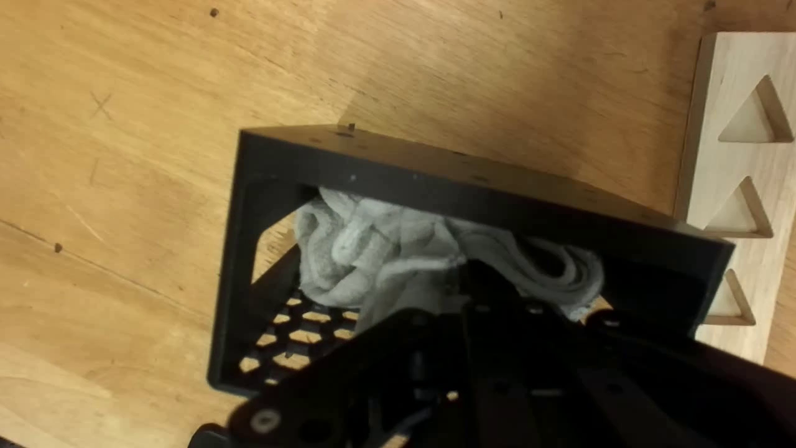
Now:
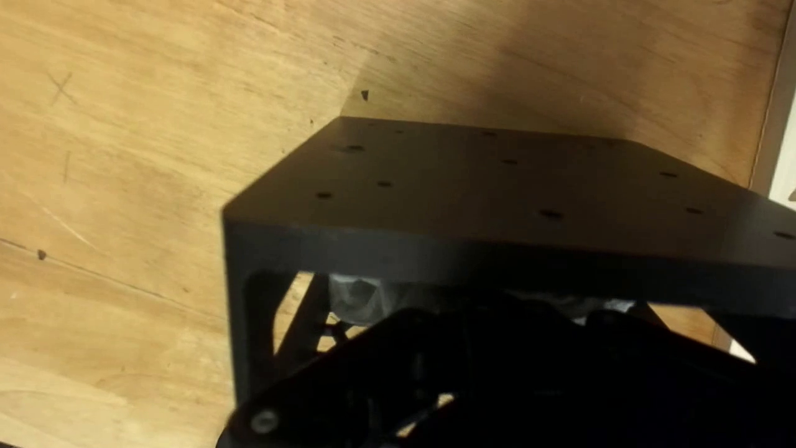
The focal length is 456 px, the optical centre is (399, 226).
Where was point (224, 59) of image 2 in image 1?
[238, 91]
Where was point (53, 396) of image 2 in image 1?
[43, 385]
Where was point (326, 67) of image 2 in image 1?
[321, 102]
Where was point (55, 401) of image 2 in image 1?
[44, 390]
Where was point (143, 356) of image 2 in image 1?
[134, 349]
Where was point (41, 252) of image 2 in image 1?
[58, 246]
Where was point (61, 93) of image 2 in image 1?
[100, 109]
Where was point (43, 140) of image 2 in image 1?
[77, 148]
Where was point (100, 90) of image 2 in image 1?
[133, 109]
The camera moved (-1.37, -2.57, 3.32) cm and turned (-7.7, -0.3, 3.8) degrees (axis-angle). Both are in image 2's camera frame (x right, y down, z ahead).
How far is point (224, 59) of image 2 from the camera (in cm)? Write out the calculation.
Match in image 1: (238, 91)
Lens distortion: small
With the camera's turn undone = (238, 91) rotated by (7.7, 0.3, -3.8) degrees = (222, 33)
Parallax in y = 33 - 59 = -26 px
Pixels from centre = 33 - 226 = -193 px
Depth = (focal length * move down - pixels from centre * move ahead) / parallax = (456 * (-2.57) - (-193) * 3.32) / (-26) = (-1171.92 - (-640.76)) / (-26) = -531.16 / (-26) = 20.4 cm
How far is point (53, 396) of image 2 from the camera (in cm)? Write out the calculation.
Match in image 1: (43, 385)
Lens distortion: small
With the camera's turn undone = (43, 385) rotated by (7.7, 0.3, -3.8) degrees = (70, 340)
Parallax in y = 340 - 396 = -56 px
Pixels from centre = 340 - 226 = 114 px
Depth = (focal length * move down - pixels from centre * move ahead) / parallax = (456 * (-2.57) - 114 * 3.32) / (-56) = (-1171.92 - 378.48) / (-56) = -1550.4 / (-56) = 27.7 cm
